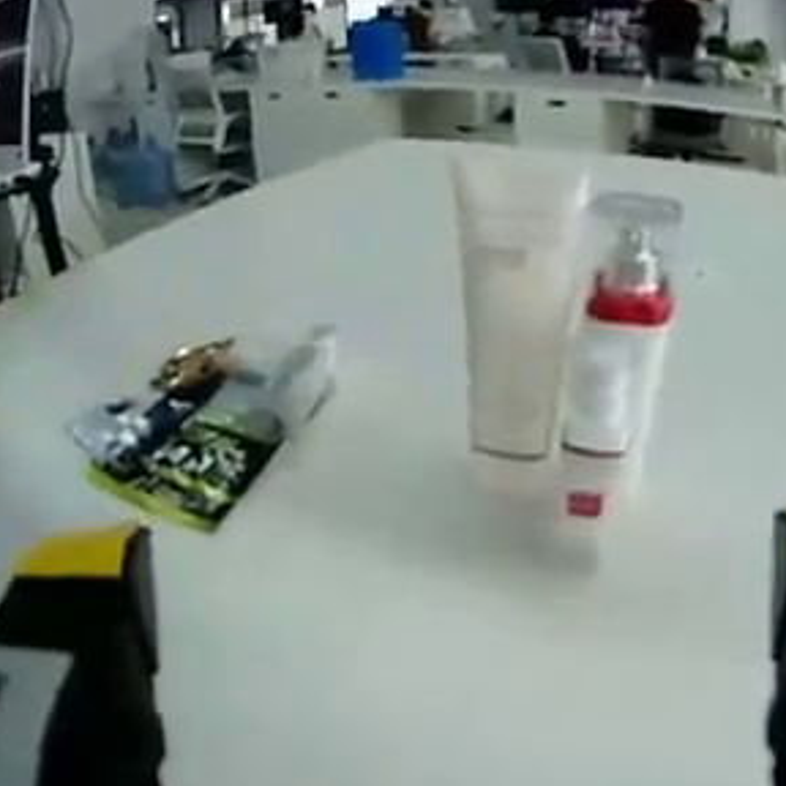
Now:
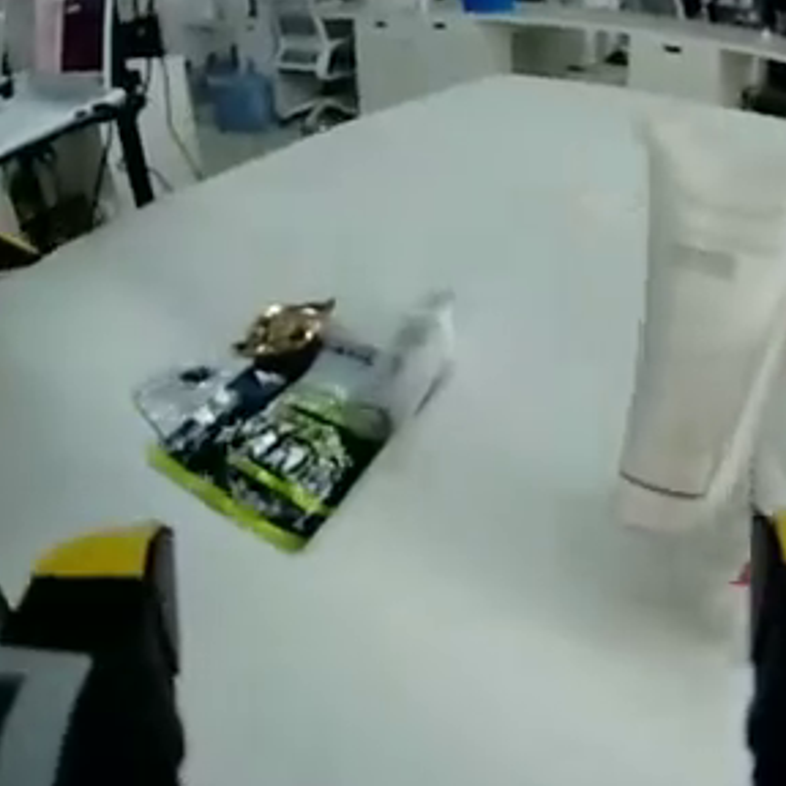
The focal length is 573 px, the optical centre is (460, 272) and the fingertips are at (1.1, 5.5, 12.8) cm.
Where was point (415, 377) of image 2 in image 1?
[302, 391]
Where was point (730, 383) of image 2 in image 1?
[543, 356]
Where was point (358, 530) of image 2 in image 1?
[263, 513]
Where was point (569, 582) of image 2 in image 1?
[444, 540]
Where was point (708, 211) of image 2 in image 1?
[498, 216]
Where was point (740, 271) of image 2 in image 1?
[530, 261]
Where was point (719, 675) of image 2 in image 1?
[578, 603]
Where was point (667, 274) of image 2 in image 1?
[475, 272]
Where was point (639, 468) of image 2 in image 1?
[484, 438]
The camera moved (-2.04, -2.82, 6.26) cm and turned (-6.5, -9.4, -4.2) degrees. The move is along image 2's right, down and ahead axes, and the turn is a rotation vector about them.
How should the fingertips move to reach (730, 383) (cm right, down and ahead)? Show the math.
Same point in image 1: (543, 356)
Lens distortion: too large to triangulate
Depth by eye ≈ 18.8 cm
Right of the camera ≈ 9.7 cm
Down from the camera ≈ 4.0 cm
From the fingertips = (right, down, depth) - fingertips = (9.7, 4.0, 18.8) - (1.1, 5.5, 12.8) = (8.6, -1.5, 6.0) cm
Would the fingertips close on that exact spot? no
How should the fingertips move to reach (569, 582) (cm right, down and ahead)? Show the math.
Same point in image 1: (444, 540)
Lens distortion: too large to triangulate
Depth by eye ≈ 21.7 cm
Right of the camera ≈ 4.6 cm
Down from the camera ≈ 13.3 cm
From the fingertips = (right, down, depth) - fingertips = (4.6, 13.3, 21.7) - (1.1, 5.5, 12.8) = (3.5, 7.8, 8.9) cm
Would the fingertips close on that exact spot? no
